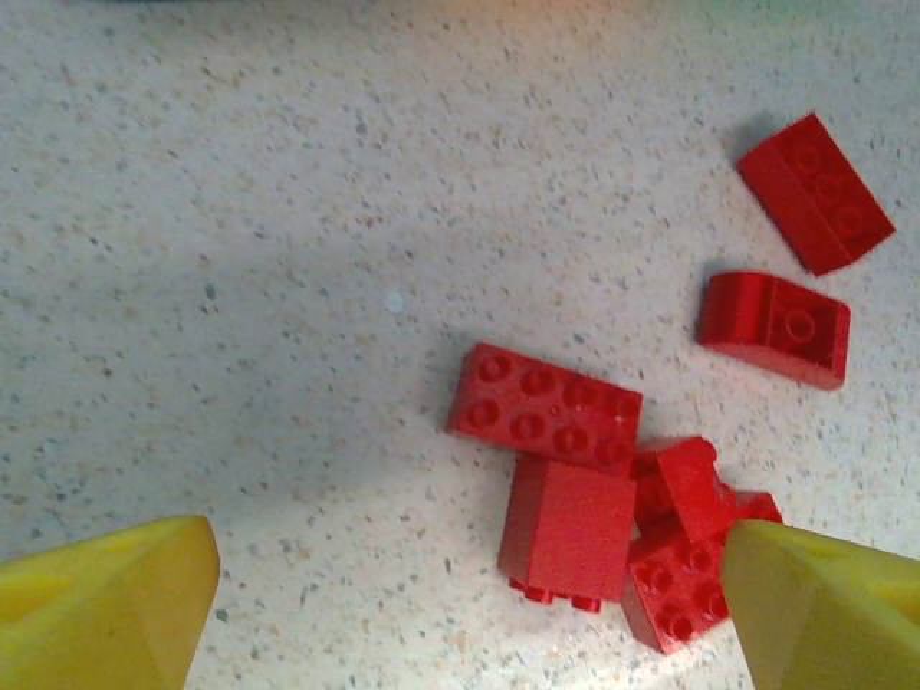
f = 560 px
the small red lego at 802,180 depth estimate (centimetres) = 23.5
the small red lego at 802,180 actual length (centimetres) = 6.2
